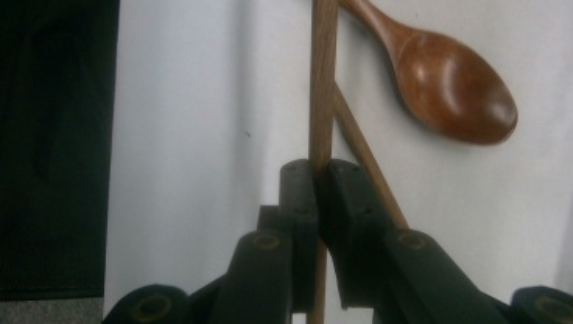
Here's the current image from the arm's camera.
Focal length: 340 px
<question>Estimate how far the wooden chopstick seen at x=323, y=94 lies from the brown wooden spoon seen at x=446, y=83 in the physical scene. A rough figure will do. Reply in plain English.</question>
<answer>I'd say 9 centimeters.</answer>
<question>How far back from the lens is the wooden chopstick seen at x=323, y=94? A rough figure will do. Reply in plain English.</question>
<answer>Depth: 9 centimeters.</answer>
<question>Give me the depth of the brown wooden spoon seen at x=446, y=83. A rough figure will do. Reply in plain English.</question>
<answer>Roughly 15 centimeters from the viewpoint.</answer>
<question>Determine whether pixel x=145, y=119 or pixel x=425, y=204 is closer to the camera. Reply in plain English.</question>
<answer>Pixel x=145, y=119 is the nearer one.</answer>
<question>Say the depth of pixel x=432, y=267. A rough figure will do. Reply in plain English.</question>
<answer>Estimated at 6 centimeters.</answer>
<question>I'd like to know the distance between pixel x=408, y=2 and pixel x=425, y=204. A rough figure will do. Reply in plain English.</question>
<answer>Around 10 centimeters, point to point.</answer>
<question>How far is pixel x=408, y=2 from me, looking through this camera? A rough figure will do. Reply in plain English.</question>
<answer>Approximately 16 centimeters.</answer>
<question>Pixel x=231, y=108: more than 9 centimeters from the lens or not?</question>
<answer>Yes.</answer>
